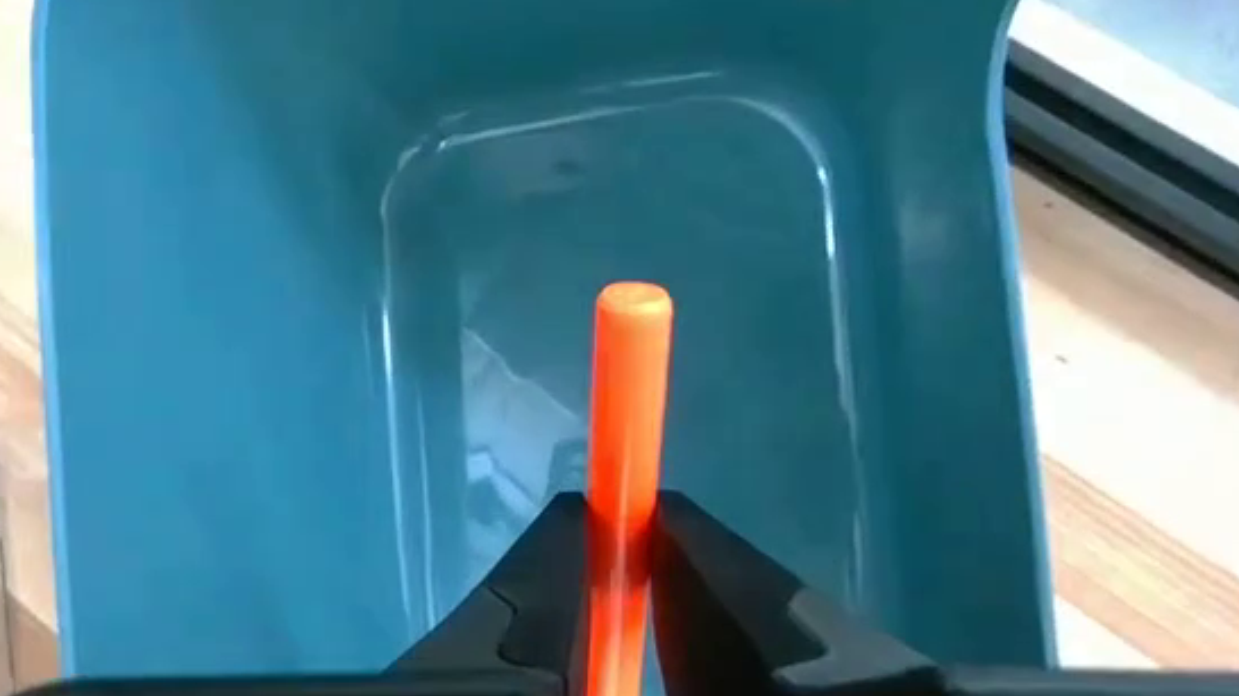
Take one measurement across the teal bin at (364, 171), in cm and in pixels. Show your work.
Actual size ≈ 19.5 cm
Opposite edges: (44, 332), (1020, 320)
Apparent size = √((1020 − 44)² + (332 − 320)²) = 976 px
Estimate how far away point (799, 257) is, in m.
0.232
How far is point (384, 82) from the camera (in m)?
0.222
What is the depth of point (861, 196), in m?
0.223
